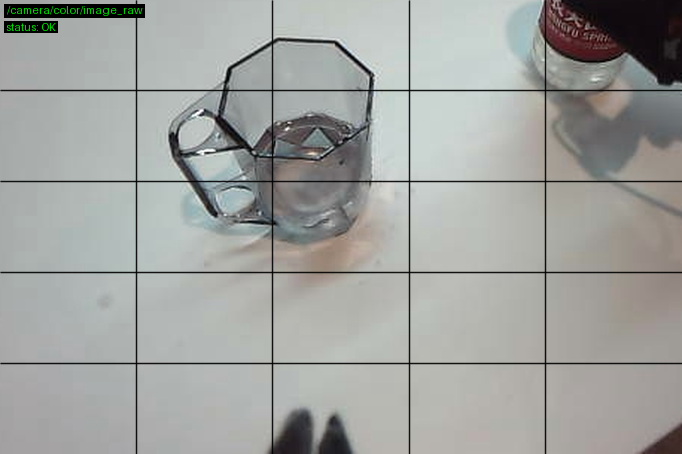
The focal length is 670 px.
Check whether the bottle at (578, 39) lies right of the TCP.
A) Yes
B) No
A
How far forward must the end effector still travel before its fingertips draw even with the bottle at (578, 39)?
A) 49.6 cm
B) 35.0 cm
B
